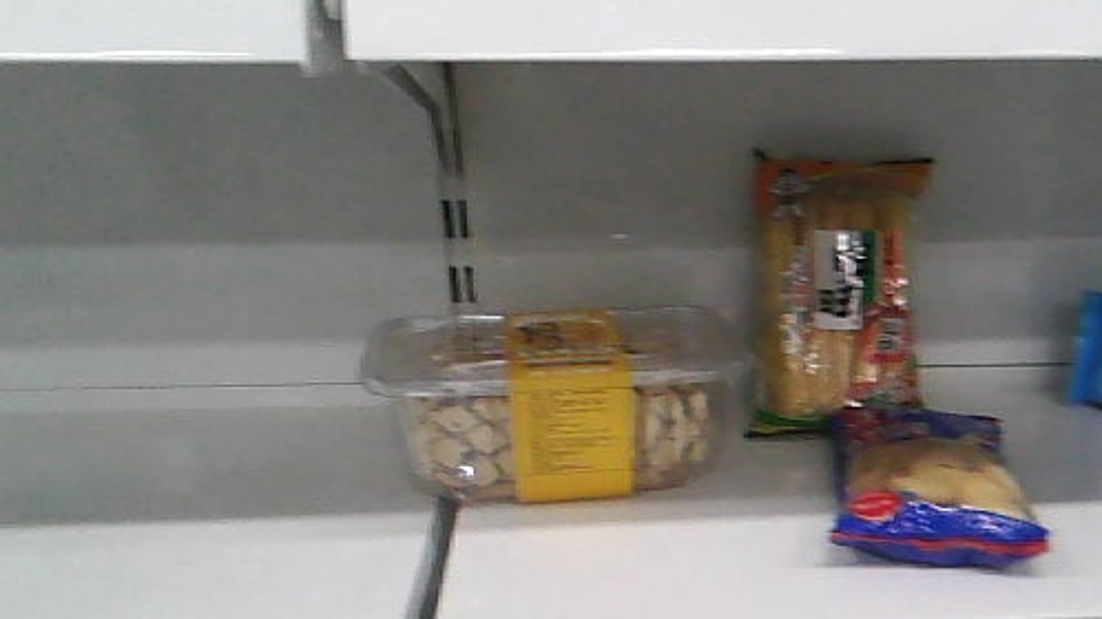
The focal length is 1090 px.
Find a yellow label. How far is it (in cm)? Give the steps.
Pixel: (572, 383)
Edge pixels: (511, 409), (634, 401)
Apparent size = √((634 − 511)² + (409 − 401)²) = 123 px
Actual size ≈ 7.3 cm
Distance from the camera = focal length × actual size ÷ apparent size = 1090 × 7.3 ÷ 123 = 64.7 cm
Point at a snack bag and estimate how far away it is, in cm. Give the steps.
Pixel: (926, 494)
Edge pixels: (836, 482), (1020, 491)
Apparent size = √((1020 − 836)² + (491 − 482)²) = 184 px
Actual size ≈ 10.8 cm
Distance from the camera = focal length × actual size ÷ apparent size = 1090 × 10.8 ÷ 184 = 64.0 cm
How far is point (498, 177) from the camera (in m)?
0.795
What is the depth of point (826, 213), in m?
0.773
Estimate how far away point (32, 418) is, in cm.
81.7
